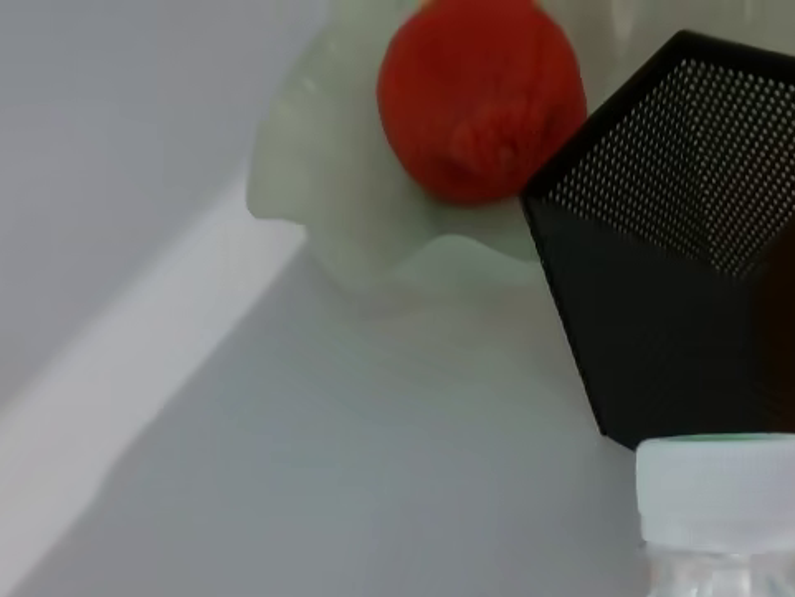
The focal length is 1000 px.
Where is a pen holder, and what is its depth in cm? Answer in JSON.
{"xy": [723, 245], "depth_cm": 32.6}
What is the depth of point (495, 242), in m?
0.411
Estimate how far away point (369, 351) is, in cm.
39.5
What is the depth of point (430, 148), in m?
0.402
